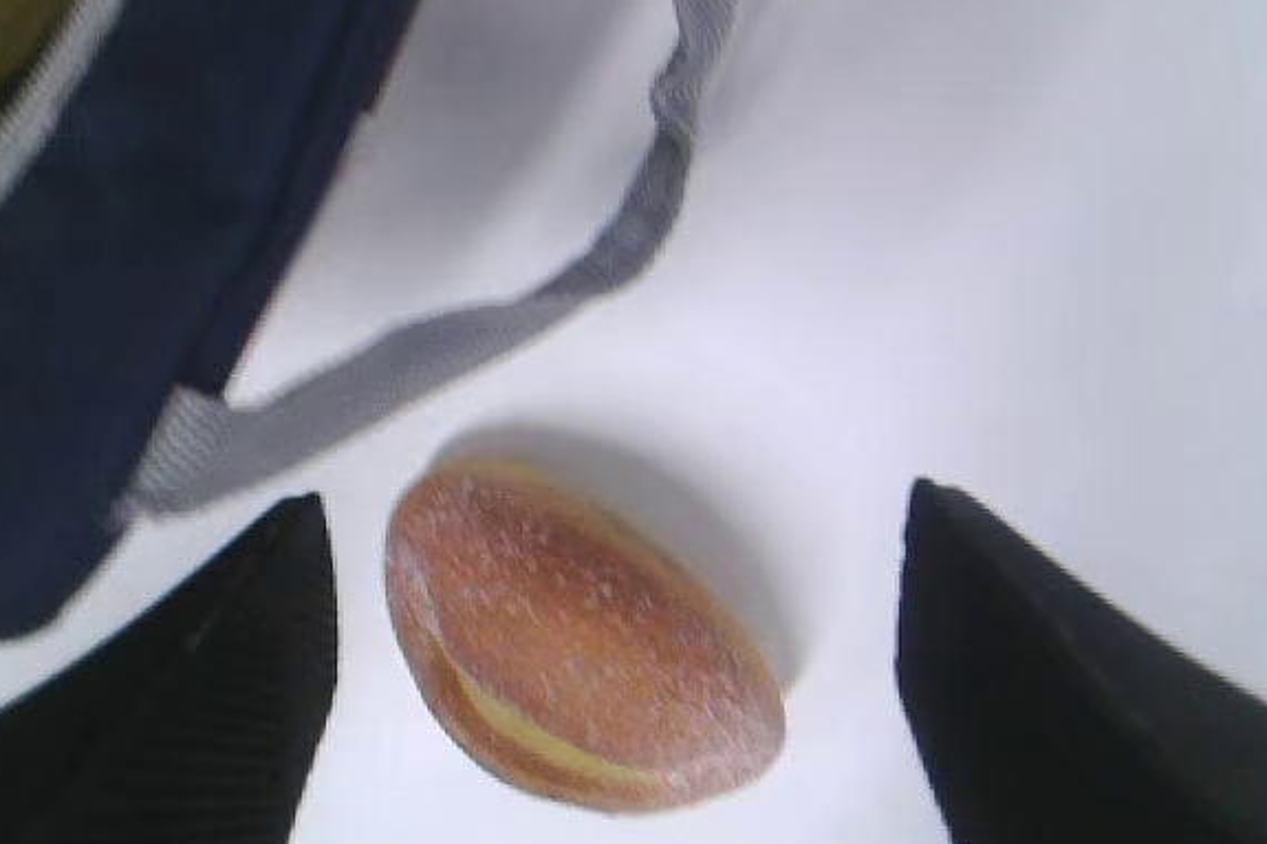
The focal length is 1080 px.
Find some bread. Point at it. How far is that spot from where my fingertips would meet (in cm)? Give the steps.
Where the fingertips would meet: pixel (614, 567), depth ≈ 12.1 cm
Bread: pixel (571, 657), depth ≈ 24.8 cm
Ahead = object depth - fingertip depth = 24.8 - 12.1 = 12.7 cm
Right of the fingertips ≈ -1.1 cm
Down from the fingertips ≈ 4.7 cm
Distance = sqrt(ahead^2 + right^2 + down^2) = sqrt(12.7^2 + (-1.1)^2 + 4.7^2) = 13.6 cm
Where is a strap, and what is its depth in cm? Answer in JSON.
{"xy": [214, 448], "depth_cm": 13.8}
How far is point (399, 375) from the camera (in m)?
0.191
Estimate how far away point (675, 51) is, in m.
0.289
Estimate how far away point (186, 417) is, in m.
0.133
